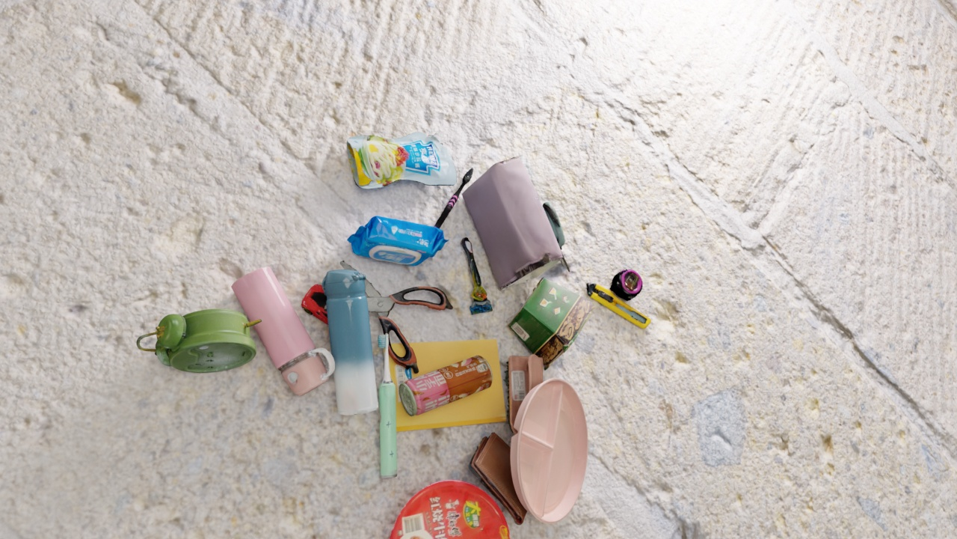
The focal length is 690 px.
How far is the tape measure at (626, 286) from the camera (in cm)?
133.5
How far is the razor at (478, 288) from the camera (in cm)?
122.4
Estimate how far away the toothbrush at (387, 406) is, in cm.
107.6
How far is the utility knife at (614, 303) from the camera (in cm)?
132.7
